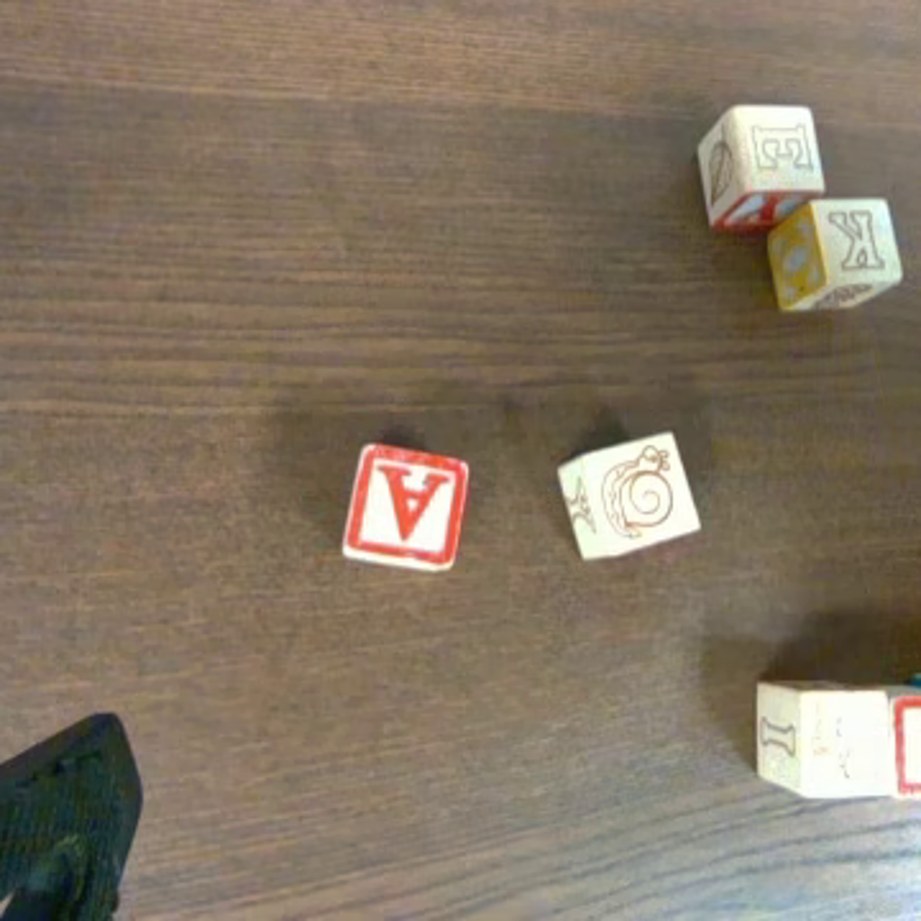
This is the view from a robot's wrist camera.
To push the red-faced letter cube seen at (410, 502) closer to the snail-printed cube seen at (630, 495), which way in the camera image should the gripper shove it, right or left?
=> right
In the camera image, the red-faced letter cube seen at (410, 502) is present on which side of the snail-printed cube seen at (630, 495): left or right?
=> left
